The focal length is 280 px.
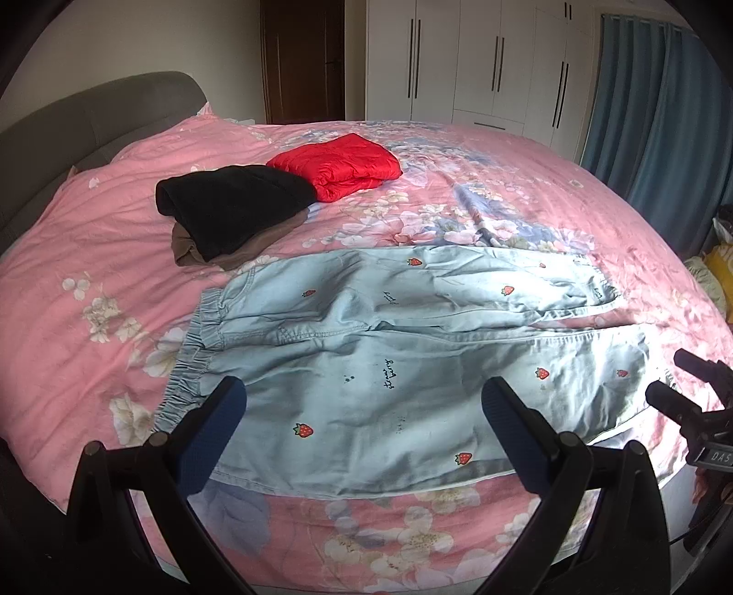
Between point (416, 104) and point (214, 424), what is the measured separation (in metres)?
2.588

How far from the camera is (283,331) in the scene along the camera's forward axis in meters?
0.290

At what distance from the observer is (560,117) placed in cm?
185.1

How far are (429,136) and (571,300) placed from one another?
0.958 metres

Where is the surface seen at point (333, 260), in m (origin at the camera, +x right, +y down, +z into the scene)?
(-0.048, -0.054, 0.389)

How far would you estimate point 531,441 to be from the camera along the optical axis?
0.065m

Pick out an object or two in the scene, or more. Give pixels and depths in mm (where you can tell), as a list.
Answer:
- pink bed (92,256)
- pale blue pants (412,362): 290 mm

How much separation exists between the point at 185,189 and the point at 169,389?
0.339m

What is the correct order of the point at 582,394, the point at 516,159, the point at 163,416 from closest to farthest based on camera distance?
the point at 163,416 → the point at 582,394 → the point at 516,159

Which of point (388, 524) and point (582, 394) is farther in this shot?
point (582, 394)

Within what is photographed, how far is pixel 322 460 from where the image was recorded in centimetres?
20.8

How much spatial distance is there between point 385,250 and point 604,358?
36.5 cm

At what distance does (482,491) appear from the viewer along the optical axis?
0.191 metres

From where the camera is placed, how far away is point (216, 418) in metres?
0.080

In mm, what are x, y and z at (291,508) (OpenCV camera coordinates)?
(-65, 179, 184)

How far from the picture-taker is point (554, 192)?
64.2cm

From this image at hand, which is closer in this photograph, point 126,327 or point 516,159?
point 126,327

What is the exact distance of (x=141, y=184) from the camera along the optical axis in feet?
1.498
